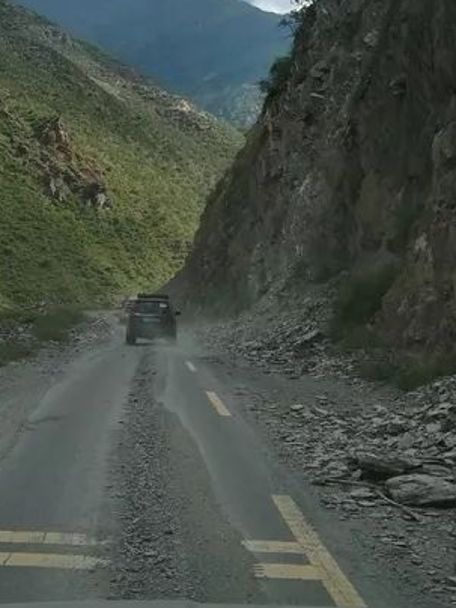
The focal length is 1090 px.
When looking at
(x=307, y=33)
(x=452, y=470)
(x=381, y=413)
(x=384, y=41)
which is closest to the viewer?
(x=452, y=470)

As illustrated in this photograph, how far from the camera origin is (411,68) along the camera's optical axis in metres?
25.9

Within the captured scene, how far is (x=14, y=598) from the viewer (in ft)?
19.5

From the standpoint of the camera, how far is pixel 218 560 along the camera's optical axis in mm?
7010

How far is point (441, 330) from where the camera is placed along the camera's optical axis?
65.8 ft

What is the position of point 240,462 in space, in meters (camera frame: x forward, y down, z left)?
(10.89, 1.58, -0.12)

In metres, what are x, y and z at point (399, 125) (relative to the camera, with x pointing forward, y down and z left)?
(27.22, -4.26, -4.07)

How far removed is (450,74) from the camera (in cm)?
2323

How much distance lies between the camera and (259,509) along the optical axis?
8.68 m

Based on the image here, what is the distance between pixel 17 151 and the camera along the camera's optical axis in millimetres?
75602

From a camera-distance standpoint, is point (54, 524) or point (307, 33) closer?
point (54, 524)

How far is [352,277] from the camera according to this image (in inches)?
1070

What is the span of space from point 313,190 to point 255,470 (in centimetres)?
2558

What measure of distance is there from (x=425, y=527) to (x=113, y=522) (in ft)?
7.59

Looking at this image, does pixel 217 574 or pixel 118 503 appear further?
pixel 118 503

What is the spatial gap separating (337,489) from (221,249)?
4067 centimetres

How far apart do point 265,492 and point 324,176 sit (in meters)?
25.7

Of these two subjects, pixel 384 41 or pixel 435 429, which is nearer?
pixel 435 429

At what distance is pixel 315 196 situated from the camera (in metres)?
35.2

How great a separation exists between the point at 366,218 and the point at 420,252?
7.09 metres

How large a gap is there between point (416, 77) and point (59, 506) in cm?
1929

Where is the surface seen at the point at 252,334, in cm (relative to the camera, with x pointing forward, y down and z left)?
(3238, 92, -68)

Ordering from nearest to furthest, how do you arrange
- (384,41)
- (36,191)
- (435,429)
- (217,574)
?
(217,574)
(435,429)
(384,41)
(36,191)
